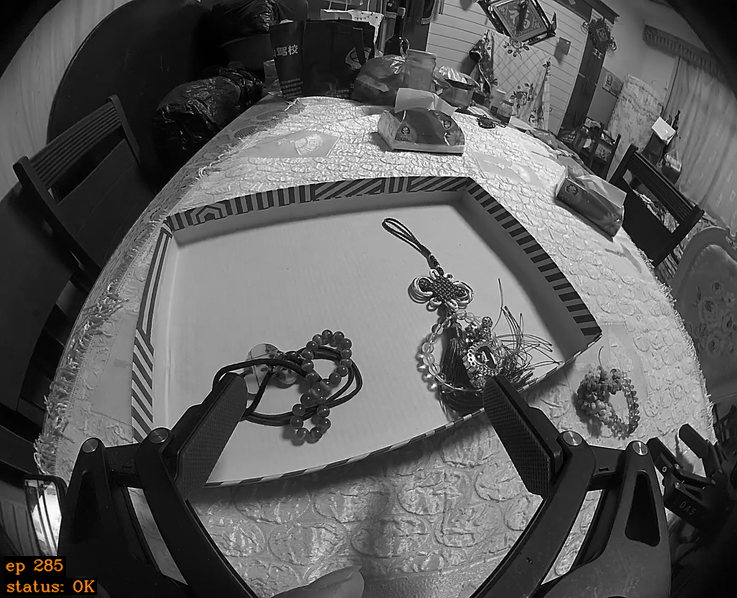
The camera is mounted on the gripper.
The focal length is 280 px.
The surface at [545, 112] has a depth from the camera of 196.6 cm.
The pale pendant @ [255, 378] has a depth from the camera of 16.4 cm.
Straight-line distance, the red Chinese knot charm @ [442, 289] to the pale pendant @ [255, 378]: 15.3 cm.
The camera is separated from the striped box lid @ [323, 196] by 25.8 cm.
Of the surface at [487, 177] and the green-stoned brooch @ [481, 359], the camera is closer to the green-stoned brooch @ [481, 359].
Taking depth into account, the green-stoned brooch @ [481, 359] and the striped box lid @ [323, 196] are 20.0 cm apart.
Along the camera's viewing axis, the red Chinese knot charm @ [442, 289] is 22.0 cm out.
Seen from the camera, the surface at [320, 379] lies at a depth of 16.5 cm.
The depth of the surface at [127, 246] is 24.1 cm.
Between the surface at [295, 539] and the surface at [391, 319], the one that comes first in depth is the surface at [295, 539].
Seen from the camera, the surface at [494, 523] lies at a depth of 12.0 cm.
